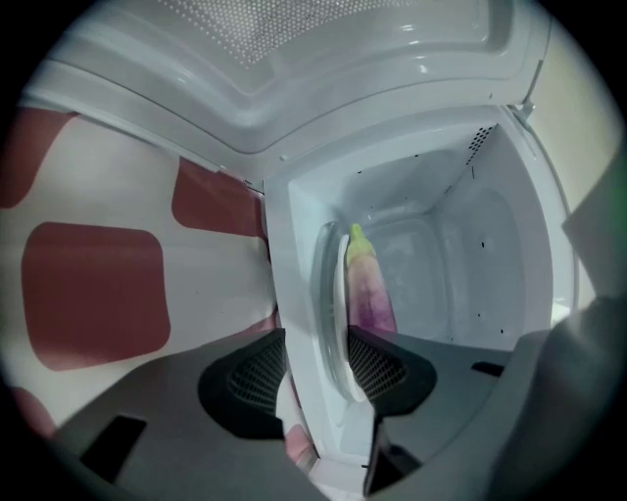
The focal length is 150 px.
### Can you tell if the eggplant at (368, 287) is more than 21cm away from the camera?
no

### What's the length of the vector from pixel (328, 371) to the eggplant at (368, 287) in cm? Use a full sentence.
In the real scene, pixel (328, 371) and the eggplant at (368, 287) are separated by 8.1cm, point to point.

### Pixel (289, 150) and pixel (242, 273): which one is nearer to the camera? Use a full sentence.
Comparing how far pixel (289, 150) and pixel (242, 273) are from the camera, the nearer is pixel (289, 150).

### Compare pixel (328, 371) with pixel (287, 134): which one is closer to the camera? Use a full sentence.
In the comparison between pixel (328, 371) and pixel (287, 134), the closer to the camera is pixel (287, 134).

